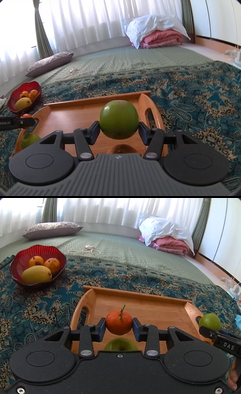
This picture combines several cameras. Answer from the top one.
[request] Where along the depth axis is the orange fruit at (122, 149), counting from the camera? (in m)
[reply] 0.149 m
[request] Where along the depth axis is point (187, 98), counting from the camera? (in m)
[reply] 0.294 m
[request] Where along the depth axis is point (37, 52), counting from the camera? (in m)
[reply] 1.285 m
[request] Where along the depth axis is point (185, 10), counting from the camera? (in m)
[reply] 1.030 m
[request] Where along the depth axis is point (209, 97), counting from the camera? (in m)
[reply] 0.266 m
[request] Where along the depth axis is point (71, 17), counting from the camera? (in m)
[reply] 1.225 m
